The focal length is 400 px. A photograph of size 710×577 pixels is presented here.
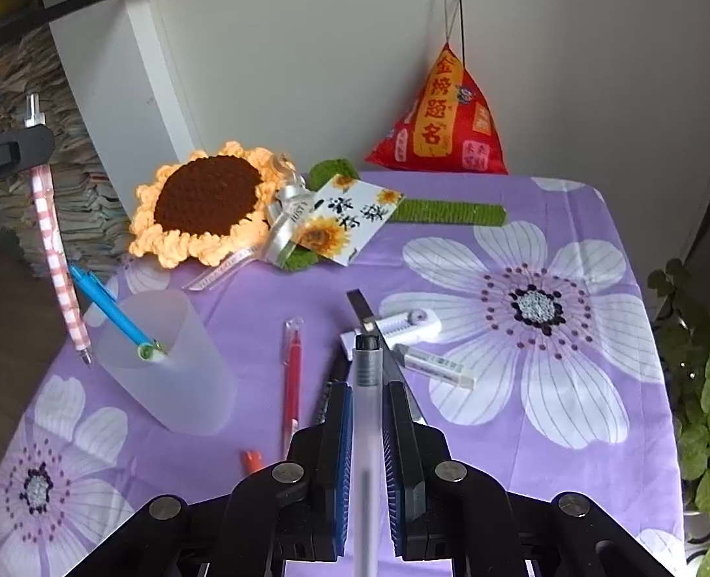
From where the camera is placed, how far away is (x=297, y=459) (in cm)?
8.8

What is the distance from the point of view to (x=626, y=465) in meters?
0.210

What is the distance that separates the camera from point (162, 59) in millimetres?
607

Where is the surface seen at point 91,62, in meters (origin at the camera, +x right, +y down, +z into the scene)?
(-0.518, -0.442, 0.570)

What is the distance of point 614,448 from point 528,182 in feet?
1.089

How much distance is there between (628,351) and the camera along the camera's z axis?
0.890ft

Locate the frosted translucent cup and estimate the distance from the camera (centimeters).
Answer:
(167, 367), 22.1 centimeters

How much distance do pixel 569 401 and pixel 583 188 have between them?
0.301 m

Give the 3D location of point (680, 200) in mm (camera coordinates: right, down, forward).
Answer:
(653, -178, 598)

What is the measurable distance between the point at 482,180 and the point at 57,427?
541mm

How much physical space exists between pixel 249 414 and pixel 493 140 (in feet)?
1.444

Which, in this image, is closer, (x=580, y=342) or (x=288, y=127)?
(x=580, y=342)

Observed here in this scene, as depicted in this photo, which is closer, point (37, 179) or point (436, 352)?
point (37, 179)

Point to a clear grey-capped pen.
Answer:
(366, 471)

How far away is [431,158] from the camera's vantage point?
52.4cm

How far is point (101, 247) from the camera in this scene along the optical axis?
3.655ft

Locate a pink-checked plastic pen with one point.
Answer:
(56, 236)

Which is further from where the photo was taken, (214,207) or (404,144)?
(404,144)

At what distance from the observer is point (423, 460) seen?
0.086m

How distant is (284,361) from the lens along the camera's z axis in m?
0.319
